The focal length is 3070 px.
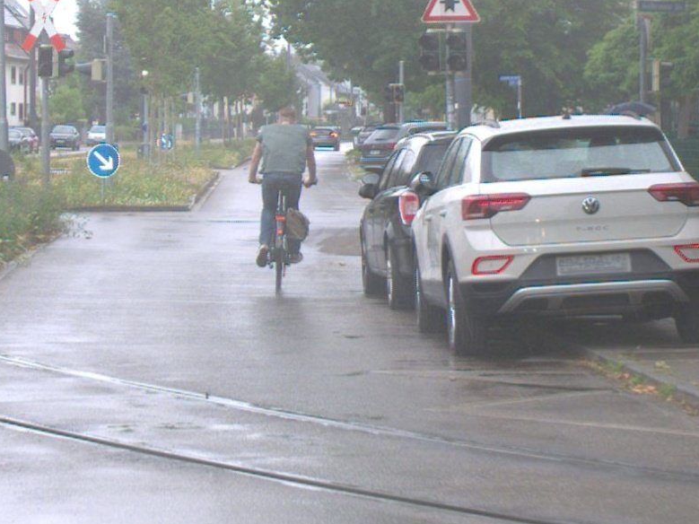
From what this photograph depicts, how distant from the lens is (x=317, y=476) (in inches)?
521

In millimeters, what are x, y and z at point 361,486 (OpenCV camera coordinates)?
(48, 924, 12799)

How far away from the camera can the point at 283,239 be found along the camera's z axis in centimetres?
2815

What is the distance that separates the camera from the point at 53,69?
55813 millimetres

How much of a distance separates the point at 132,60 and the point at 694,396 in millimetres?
43665

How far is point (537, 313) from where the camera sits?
1996 cm

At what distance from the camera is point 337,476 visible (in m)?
13.2

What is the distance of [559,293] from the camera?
65.2ft

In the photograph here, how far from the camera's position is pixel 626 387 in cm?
1811

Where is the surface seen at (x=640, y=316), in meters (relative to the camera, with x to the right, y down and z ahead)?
(1.91, 0.35, 20.43)

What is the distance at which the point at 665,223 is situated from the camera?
19.9m

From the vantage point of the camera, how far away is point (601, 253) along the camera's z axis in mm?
19885

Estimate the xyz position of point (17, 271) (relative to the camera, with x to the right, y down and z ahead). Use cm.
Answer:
(-313, 9, 2891)
